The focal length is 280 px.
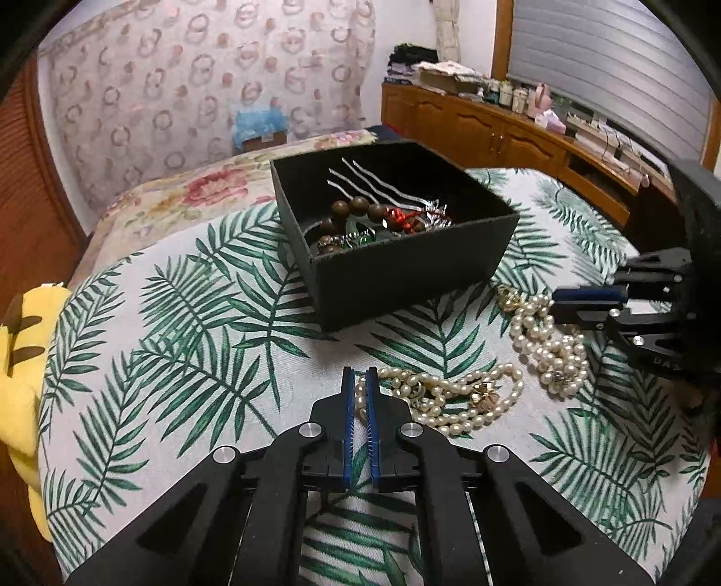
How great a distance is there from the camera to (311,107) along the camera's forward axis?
158.3cm

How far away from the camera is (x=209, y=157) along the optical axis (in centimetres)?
151.0

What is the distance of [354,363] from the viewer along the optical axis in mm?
143

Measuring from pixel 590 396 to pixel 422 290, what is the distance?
135mm

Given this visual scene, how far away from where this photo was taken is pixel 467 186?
174mm

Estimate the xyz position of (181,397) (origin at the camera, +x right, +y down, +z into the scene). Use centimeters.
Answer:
(-9.9, 5.0, 12.5)

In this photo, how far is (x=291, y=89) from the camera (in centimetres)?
143.5

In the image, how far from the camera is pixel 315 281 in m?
0.120

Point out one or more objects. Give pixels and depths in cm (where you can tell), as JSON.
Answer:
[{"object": "yellow plush", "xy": [23, 361]}, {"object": "black open box", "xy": [406, 266], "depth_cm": 13.5}, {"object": "larger pearl necklace", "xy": [550, 347]}, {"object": "floral bed", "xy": [180, 199], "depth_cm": 83.2}, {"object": "wooden sideboard", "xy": [518, 140], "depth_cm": 101.9}, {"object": "smaller pearl necklace", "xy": [451, 401]}]

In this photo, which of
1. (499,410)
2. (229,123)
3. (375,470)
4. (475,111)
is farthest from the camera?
(229,123)

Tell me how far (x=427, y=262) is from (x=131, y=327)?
20.6 centimetres

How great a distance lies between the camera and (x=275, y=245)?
20.2cm

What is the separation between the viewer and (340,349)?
14.8 centimetres

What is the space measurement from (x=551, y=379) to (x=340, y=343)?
12.5 centimetres

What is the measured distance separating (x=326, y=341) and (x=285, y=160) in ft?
0.446

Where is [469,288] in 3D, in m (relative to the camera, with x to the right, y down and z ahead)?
(0.074, -0.012, 0.178)

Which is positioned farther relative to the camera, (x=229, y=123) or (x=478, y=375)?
(x=229, y=123)

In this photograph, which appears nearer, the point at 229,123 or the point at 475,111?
the point at 475,111
